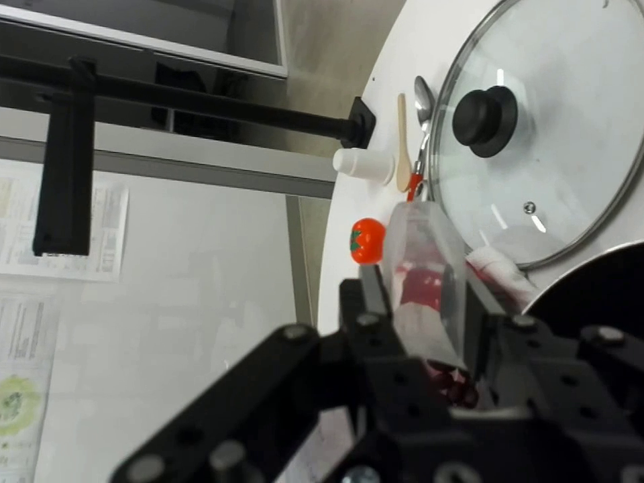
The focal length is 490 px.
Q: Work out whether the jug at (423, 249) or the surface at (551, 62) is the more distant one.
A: surface at (551, 62)
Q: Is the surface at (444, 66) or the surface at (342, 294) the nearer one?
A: surface at (342, 294)
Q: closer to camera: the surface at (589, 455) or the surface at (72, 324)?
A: surface at (589, 455)
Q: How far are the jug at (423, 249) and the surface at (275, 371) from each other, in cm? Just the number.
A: 8.0
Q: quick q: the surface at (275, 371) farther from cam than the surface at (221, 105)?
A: Nope.
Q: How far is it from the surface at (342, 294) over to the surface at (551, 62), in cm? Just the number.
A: 33.6
